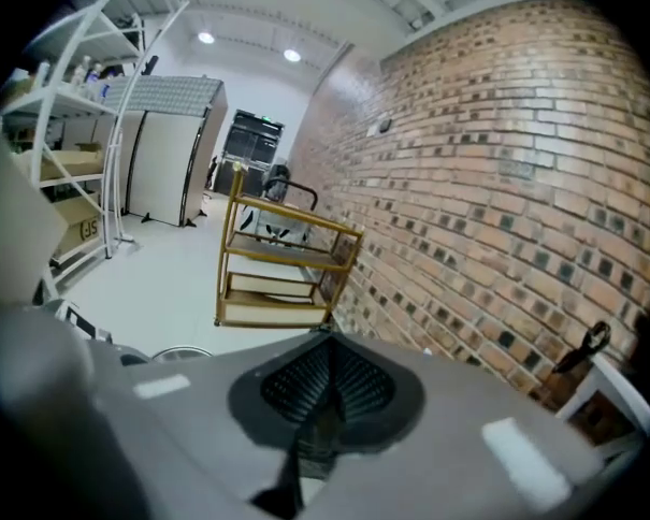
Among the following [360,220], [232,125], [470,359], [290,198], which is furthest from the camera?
[232,125]

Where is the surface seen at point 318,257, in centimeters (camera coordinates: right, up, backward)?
(-3.9, 1.6, -97.9)

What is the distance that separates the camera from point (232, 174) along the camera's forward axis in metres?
4.262

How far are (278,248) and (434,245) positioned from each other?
2.415ft

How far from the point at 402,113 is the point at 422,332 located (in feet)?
3.849

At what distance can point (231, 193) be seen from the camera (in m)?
0.563

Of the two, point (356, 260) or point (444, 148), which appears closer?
point (444, 148)

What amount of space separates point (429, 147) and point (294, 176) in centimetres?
291.8

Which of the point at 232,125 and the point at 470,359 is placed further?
the point at 232,125

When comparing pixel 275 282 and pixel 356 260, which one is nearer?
pixel 356 260

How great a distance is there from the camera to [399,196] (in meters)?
0.716

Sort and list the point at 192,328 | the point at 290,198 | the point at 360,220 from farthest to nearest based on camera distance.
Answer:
the point at 290,198 > the point at 360,220 > the point at 192,328

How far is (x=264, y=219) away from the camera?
1434 millimetres

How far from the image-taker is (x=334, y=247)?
1.101 metres

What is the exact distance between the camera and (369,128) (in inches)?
39.48

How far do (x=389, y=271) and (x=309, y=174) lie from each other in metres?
1.958

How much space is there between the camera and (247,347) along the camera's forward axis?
72.2cm

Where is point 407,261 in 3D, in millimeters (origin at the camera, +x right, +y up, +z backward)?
(345, -7, -632)

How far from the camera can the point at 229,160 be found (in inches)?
160.77

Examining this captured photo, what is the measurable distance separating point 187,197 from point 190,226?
382 millimetres

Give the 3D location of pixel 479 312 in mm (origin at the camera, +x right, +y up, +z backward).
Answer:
(461, -159, -360)

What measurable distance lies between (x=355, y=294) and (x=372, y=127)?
1.193m

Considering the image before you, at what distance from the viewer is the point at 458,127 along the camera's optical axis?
1.409ft
